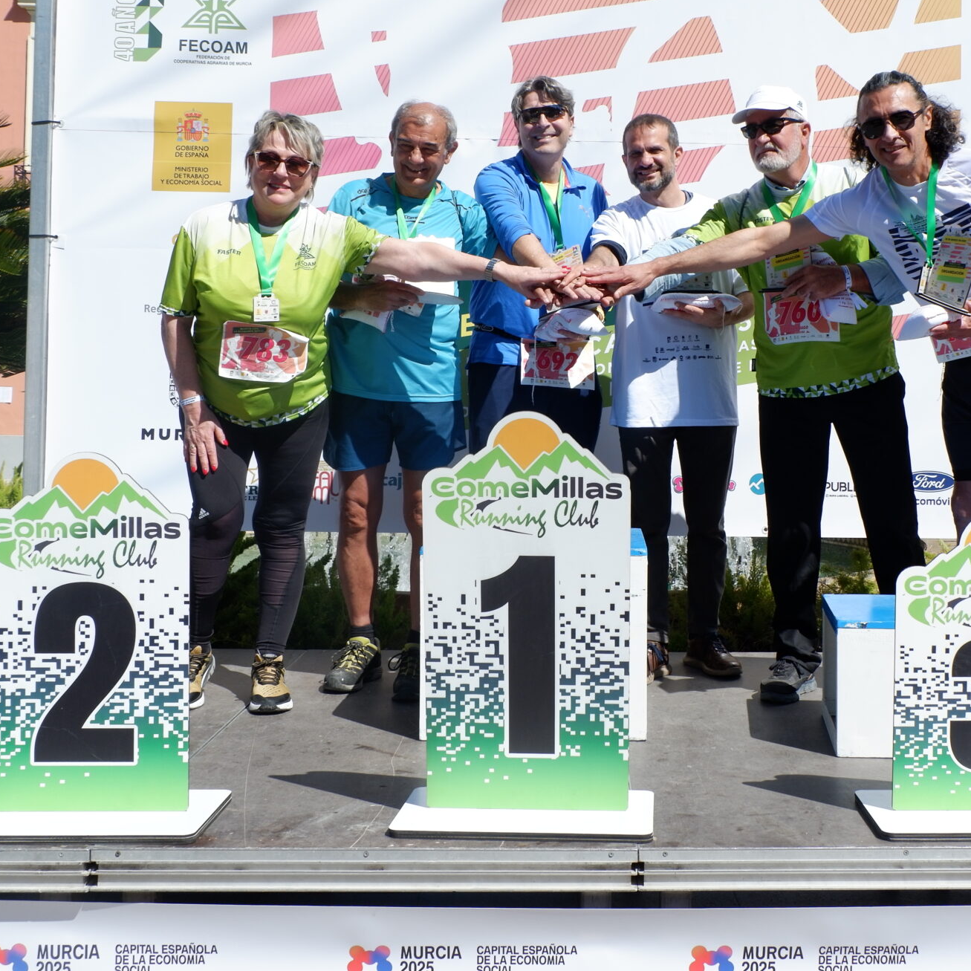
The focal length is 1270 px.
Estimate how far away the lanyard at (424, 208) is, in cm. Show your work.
Edge pixels: (436, 180), (397, 237)
Real size across the view ≈ 19.3 cm
Size in pixels = √((436 - 397)² + (237 - 180)²) = 69 px
Distance = focal length · real size / size in pixels = 1270 · 19.3 / 69 = 355.2 cm
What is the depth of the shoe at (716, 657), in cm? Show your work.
Edge pixels: (683, 663), (741, 664)
Real size across the view ≈ 18.2 cm
Size in pixels = √((741 - 683)² + (664 - 663)²) = 58 px
Distance = focal length · real size / size in pixels = 1270 · 18.2 / 58 = 398.5 cm
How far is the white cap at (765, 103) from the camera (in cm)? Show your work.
Edge pixels: (731, 117), (808, 116)
Real size across the view ≈ 21.8 cm
Size in pixels = √((808 - 731)² + (117 - 116)²) = 77 px
Distance = focal length · real size / size in pixels = 1270 · 21.8 / 77 = 359.6 cm
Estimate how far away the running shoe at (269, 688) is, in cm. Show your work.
Edge pixels: (269, 656), (269, 714)
Real size across the view ≈ 16.0 cm
Size in pixels = 714 - 656 = 58 px
Distance = focal length · real size / size in pixels = 1270 · 16.0 / 58 = 350.3 cm
